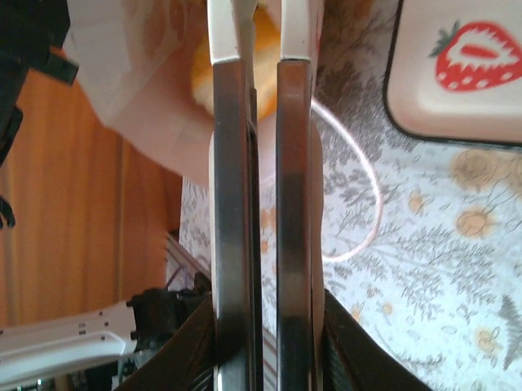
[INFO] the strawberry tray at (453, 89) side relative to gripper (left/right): right
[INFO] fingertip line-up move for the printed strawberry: right by 14.5 cm, then up by 6.2 cm
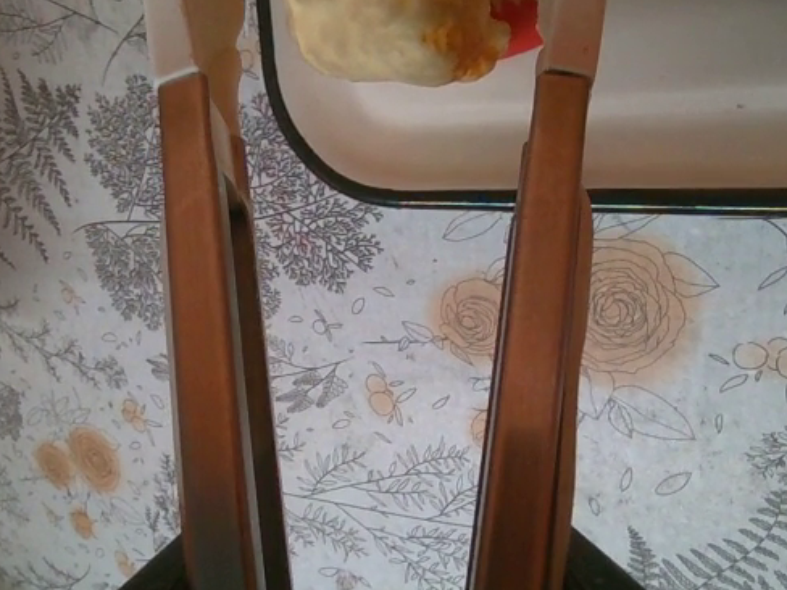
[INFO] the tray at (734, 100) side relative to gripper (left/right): right
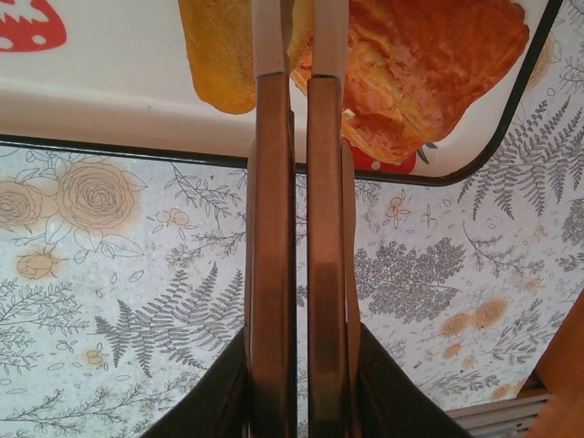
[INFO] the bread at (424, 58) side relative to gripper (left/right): right
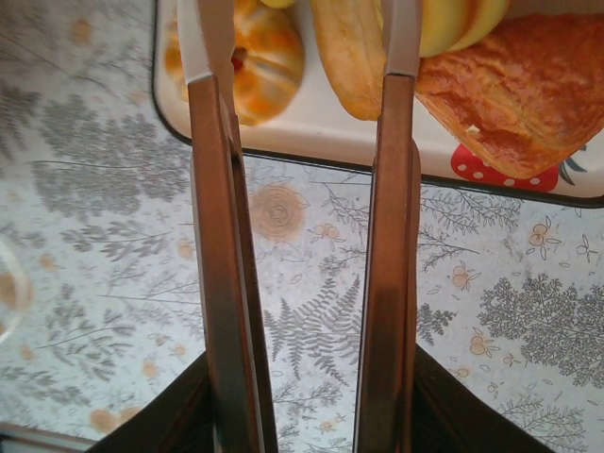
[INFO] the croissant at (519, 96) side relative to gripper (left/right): right
